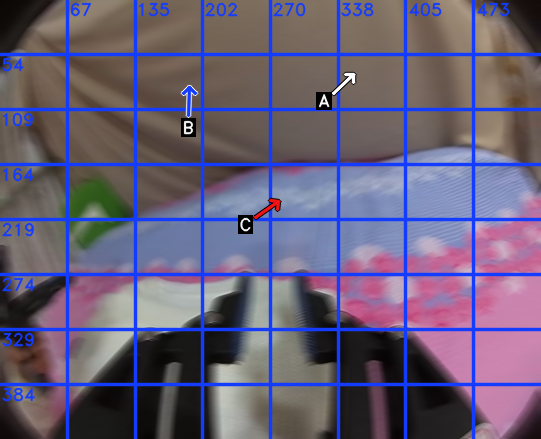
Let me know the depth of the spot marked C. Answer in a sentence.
The spot marked C has a depth from the camera of 38.9 cm.
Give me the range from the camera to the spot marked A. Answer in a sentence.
Relative to the camera, the spot marked A sits at a depth of 27.5 cm.
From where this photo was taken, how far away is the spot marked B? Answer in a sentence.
From where the picture was taken, the spot marked B is about 31.2 cm away.
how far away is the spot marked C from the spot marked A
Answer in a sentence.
The vector from the spot marked A to the spot marked C has a length of 28.2 cm.
